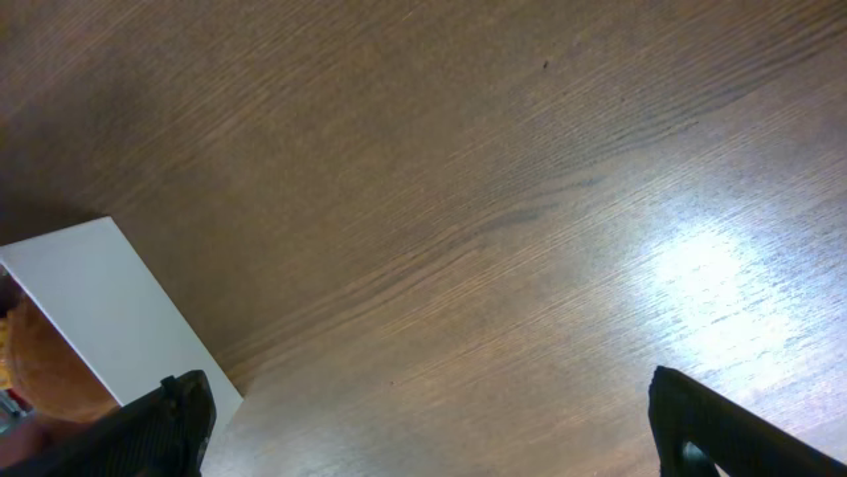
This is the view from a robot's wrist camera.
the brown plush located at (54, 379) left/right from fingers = left: 26.1 cm
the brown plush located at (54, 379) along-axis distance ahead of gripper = 16.0 cm
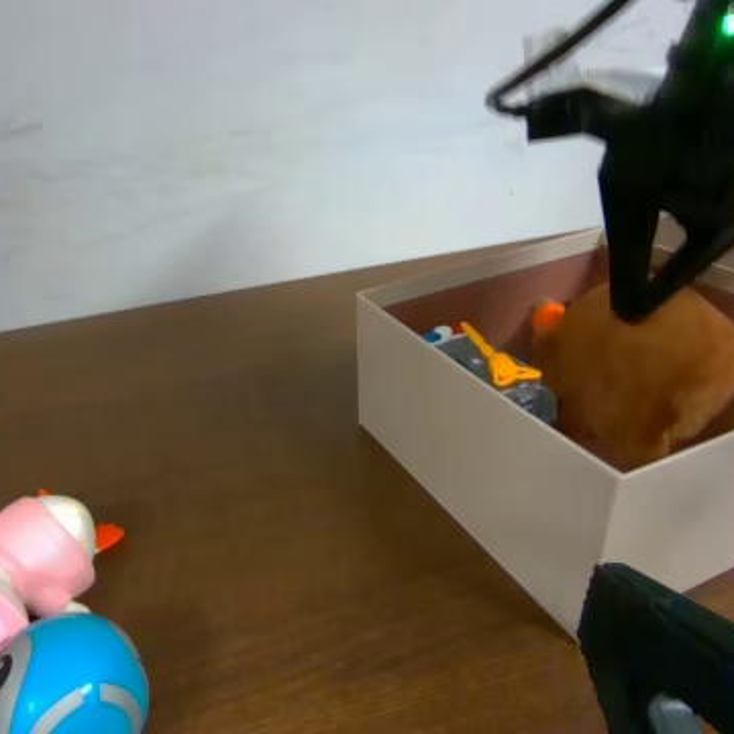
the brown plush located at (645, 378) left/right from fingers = right: 19.3 cm
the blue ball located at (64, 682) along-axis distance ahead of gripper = 8.1 cm
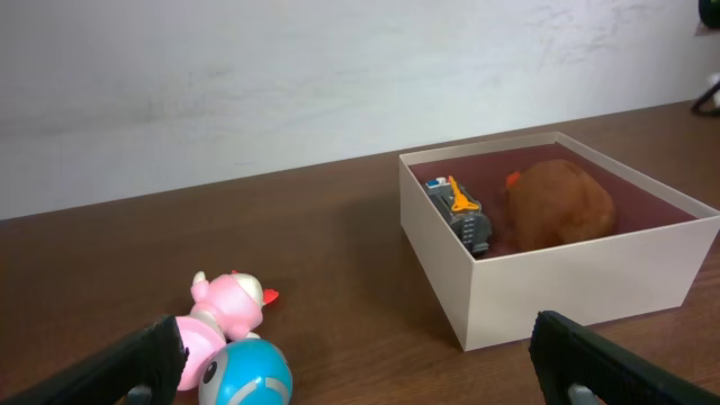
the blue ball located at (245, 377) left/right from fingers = left: 6.9 cm
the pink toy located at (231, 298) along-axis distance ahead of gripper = 16.7 cm
